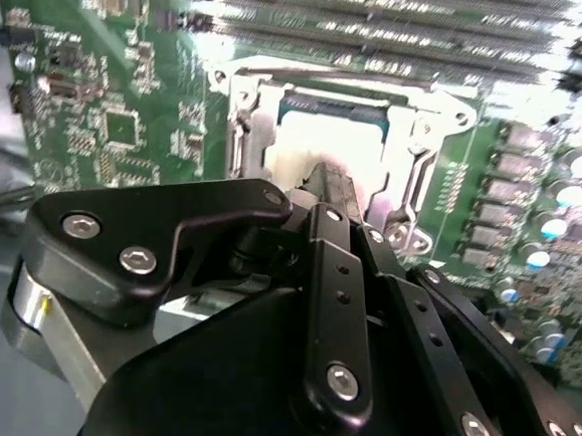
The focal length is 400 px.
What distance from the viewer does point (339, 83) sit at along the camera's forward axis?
0.15 meters

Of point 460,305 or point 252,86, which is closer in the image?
point 460,305

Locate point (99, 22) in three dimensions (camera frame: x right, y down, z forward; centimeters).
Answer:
(-7.6, -7.8, 15.8)

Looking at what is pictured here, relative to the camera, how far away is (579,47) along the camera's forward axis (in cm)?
12.7

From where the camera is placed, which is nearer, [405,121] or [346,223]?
[346,223]

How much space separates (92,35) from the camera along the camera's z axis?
16.1 cm

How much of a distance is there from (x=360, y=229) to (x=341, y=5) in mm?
78

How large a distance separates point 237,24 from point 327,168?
0.205 ft

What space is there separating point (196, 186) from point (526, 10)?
0.392 feet

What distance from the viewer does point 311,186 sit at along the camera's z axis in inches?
5.95

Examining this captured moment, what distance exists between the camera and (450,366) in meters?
0.08

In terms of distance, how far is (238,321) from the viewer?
7.5 cm

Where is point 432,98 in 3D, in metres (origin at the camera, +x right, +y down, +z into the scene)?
(0.052, -0.044, 0.145)

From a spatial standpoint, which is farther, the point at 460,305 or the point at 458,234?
the point at 458,234

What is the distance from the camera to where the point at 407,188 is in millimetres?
158

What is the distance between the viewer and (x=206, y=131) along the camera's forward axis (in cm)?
17.0

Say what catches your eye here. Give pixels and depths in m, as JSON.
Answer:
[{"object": "cpu", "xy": [321, 137], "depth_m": 0.153}, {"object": "square metal-framed socket", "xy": [432, 129], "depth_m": 0.147}]

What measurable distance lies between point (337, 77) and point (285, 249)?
0.07 meters
